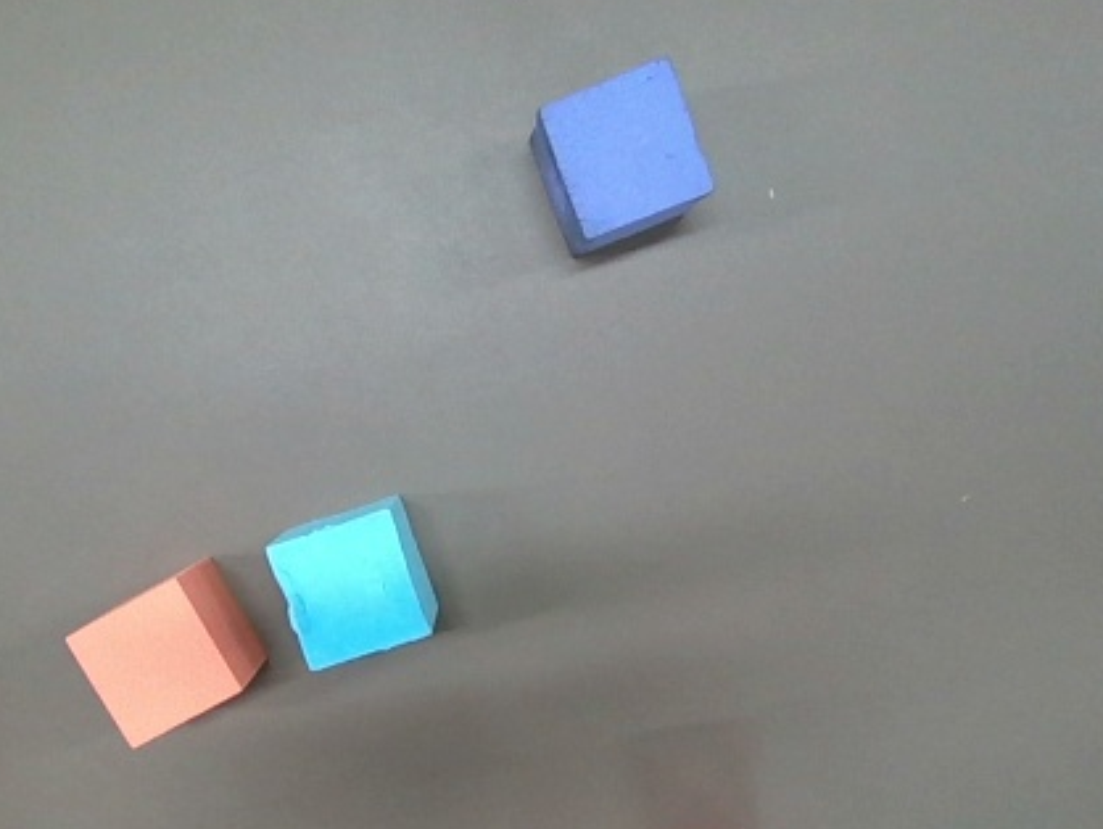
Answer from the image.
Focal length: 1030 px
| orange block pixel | (167, 648) |
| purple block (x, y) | (624, 154) |
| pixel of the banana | not found |
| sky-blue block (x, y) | (352, 587) |
